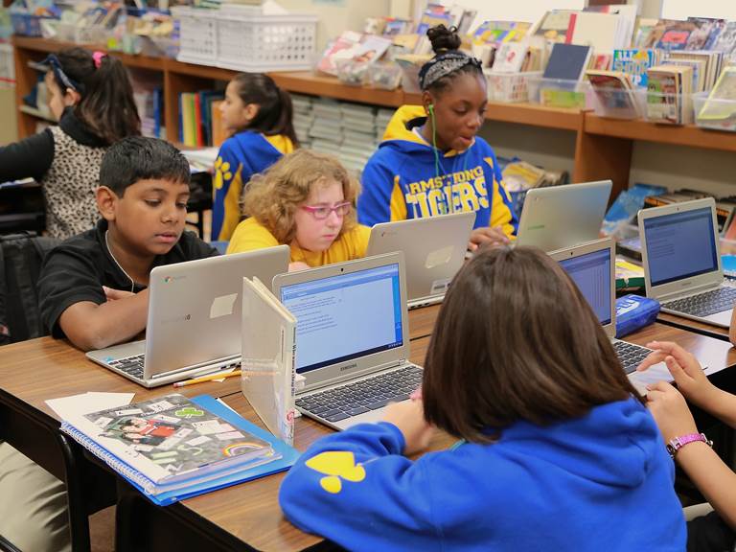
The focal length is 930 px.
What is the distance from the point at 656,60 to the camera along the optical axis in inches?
132

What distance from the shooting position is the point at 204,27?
15.6 feet

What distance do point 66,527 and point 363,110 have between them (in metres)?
2.79

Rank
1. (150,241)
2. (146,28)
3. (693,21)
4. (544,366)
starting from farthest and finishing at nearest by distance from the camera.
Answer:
1. (146,28)
2. (693,21)
3. (150,241)
4. (544,366)

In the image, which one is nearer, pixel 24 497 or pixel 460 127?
pixel 24 497

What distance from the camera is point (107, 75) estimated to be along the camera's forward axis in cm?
355

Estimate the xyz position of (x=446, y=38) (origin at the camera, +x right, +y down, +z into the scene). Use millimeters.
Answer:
(258, -783, 3068)

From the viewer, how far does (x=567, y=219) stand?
104 inches

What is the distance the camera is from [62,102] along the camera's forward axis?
3.71 metres

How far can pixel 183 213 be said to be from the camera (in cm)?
223

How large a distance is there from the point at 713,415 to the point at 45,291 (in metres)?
1.45

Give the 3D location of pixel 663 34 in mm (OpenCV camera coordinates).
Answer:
(1115, -913, 3504)

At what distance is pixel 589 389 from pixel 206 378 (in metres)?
0.93

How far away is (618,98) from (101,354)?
2.13m

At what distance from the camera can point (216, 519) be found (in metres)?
1.34

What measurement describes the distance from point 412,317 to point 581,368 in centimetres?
119

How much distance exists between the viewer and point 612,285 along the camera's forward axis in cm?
222

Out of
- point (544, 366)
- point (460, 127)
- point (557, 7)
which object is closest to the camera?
point (544, 366)

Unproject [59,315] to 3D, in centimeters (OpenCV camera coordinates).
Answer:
(-67, 9, 202)

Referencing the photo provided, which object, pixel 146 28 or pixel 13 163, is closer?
pixel 13 163

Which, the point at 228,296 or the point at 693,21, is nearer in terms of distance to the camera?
the point at 228,296

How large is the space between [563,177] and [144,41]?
8.93ft

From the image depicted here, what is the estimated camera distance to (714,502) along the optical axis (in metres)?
1.60
